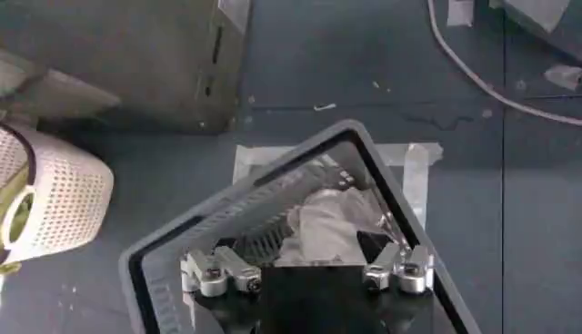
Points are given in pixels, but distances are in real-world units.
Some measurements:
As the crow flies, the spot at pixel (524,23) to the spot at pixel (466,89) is 19.6cm.
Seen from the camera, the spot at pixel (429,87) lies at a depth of 75.7cm.
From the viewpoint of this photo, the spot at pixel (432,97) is 75.3cm away.
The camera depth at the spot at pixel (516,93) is 69.3cm.
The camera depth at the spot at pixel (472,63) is 73.9cm.
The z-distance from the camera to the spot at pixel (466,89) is 73.1cm.
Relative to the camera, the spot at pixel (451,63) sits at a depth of 74.7cm.
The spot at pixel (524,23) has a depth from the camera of 70.8cm.
